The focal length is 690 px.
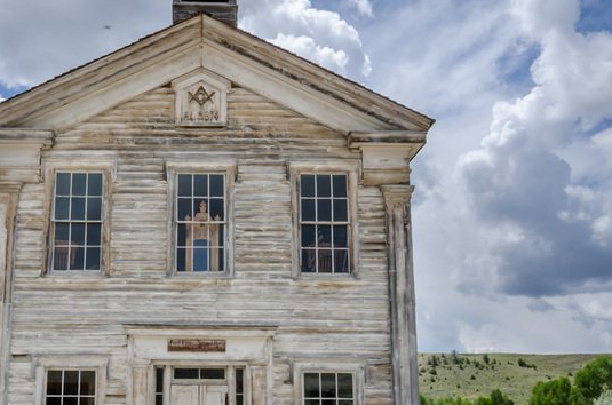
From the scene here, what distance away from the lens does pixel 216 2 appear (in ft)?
50.6

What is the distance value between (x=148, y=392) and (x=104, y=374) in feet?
2.69

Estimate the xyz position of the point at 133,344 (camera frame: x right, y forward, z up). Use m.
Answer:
(-3.01, 11.51, -2.46)

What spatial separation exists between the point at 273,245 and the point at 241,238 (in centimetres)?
59

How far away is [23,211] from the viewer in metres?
12.0

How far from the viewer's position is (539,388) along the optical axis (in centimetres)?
6948

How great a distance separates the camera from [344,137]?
1342 cm

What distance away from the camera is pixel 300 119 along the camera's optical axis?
13.4 metres

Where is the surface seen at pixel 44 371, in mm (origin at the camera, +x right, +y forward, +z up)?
(-4548, 11223, -2906)

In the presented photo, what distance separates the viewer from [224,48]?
13.4 metres

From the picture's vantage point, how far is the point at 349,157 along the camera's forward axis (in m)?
13.3

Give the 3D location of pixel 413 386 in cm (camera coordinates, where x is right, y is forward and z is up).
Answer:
(182, 1211, -320)

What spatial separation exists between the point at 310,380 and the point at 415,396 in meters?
1.79

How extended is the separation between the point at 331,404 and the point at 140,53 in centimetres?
732

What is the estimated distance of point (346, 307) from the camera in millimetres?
12356

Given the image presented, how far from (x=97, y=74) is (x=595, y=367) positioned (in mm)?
61529

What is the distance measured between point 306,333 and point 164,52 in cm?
588

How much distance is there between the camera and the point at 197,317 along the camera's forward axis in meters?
11.8
